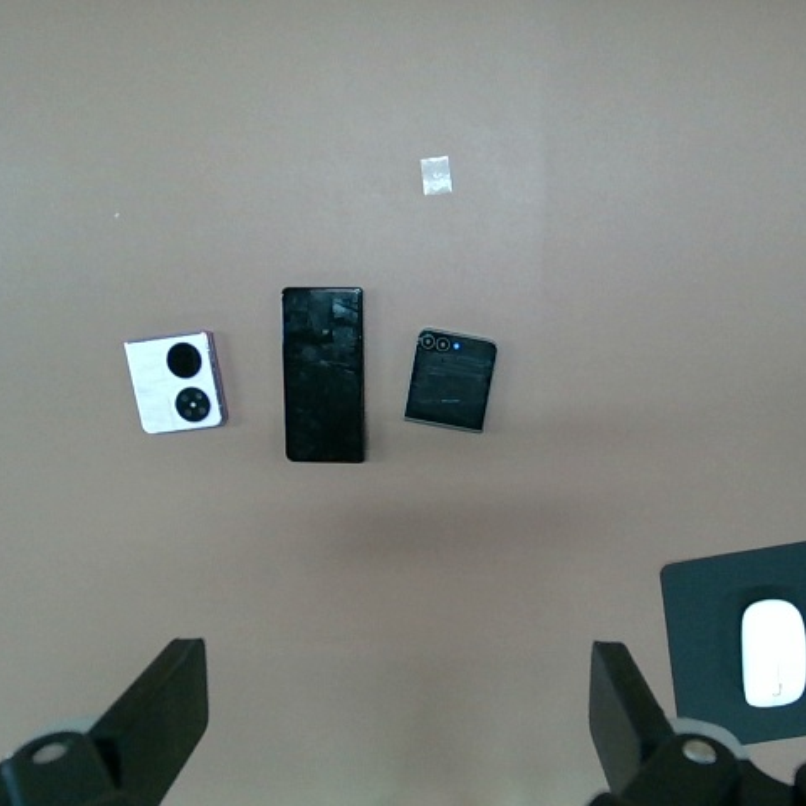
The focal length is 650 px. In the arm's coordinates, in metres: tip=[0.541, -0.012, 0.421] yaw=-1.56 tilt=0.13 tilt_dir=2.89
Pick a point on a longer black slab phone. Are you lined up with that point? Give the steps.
Longer black slab phone: pixel (323, 318)
Going straight down, the gripper lands at: (446, 378)
Offset right in the picture ≈ -0.106 m
Offset up in the picture ≈ 0.055 m
Picture right, in the arm's axes = (cos(yaw), sin(yaw)) = (cos(-1.56), sin(-1.56)) = (0.011, -1.000)
Picture up, in the arm's axes = (-sin(yaw), cos(yaw)) = (1.000, 0.011)
Move = offset right × picture right + offset up × picture up = -0.106 × (0.011, -1.000) + 0.055 × (1.000, 0.011) = (0.054, 0.107) m
Target = tip + move = (0.541, -0.012) + (0.054, 0.107) = (0.595, 0.095) m
Distance to move = √(0.054² + 0.107²) = 0.120 m
Lined up (within 0.02 m)? 0.120 ≥ 0.02, so no
